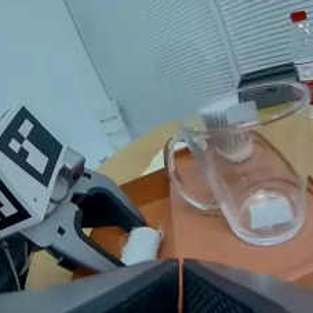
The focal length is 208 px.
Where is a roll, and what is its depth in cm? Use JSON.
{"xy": [142, 244], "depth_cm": 23.1}
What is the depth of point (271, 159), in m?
0.106
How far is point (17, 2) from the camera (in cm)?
115.5
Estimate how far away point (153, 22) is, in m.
1.007
